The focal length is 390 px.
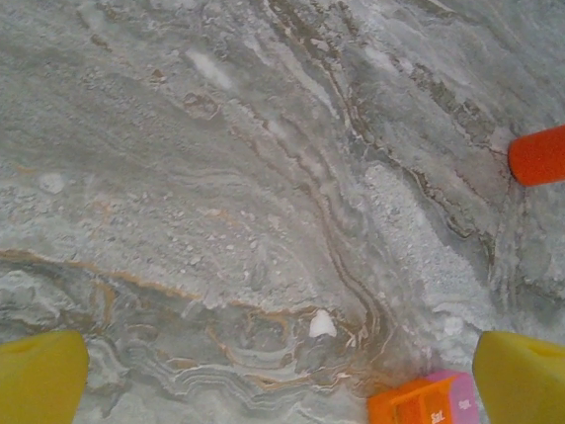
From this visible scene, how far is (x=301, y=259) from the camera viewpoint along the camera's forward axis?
256mm

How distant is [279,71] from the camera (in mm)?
269

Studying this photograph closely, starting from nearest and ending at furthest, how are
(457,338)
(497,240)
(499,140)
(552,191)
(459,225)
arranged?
(457,338), (459,225), (497,240), (499,140), (552,191)

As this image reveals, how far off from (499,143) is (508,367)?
374mm

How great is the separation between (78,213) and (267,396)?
0.486 ft

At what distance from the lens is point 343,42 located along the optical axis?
305mm

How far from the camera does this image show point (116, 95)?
0.688 ft

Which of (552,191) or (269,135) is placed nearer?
(269,135)

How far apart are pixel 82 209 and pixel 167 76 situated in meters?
0.092

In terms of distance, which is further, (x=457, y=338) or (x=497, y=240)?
(x=497, y=240)

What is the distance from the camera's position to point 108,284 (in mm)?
195

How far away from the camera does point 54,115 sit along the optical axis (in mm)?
193

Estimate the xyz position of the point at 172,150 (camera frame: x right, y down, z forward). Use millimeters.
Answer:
(-64, -35, 222)

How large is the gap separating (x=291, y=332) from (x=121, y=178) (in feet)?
0.451

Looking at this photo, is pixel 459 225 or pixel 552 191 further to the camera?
pixel 552 191

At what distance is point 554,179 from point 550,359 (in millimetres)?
377

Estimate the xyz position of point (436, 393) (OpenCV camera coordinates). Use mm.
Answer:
(106, 125, 269)

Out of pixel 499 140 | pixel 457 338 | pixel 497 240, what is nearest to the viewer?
pixel 457 338

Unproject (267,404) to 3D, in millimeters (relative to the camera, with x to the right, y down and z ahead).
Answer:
(-9, 114, 229)

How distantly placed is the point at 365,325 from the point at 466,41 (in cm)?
31.0

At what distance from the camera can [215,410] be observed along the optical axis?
21.4cm

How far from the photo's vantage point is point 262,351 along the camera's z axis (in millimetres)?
233

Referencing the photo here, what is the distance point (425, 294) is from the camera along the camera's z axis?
12.22 inches
